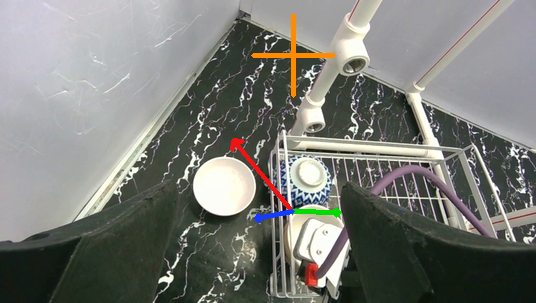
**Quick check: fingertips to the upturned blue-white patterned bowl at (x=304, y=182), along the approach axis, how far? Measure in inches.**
7.1 in

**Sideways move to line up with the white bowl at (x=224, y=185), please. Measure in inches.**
left: 2.8 in

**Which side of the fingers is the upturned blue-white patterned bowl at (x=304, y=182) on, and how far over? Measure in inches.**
right: 2.9 in

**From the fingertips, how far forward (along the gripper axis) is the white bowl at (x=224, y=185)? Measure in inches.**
8.2 in

